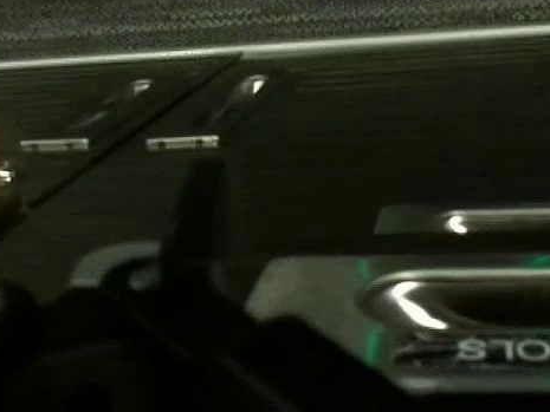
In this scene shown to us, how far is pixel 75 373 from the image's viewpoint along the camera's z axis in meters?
0.114

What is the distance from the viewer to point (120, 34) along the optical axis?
121.5 centimetres

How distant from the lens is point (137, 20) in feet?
3.946

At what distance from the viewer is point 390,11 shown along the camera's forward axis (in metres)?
1.126

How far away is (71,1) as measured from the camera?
1214mm
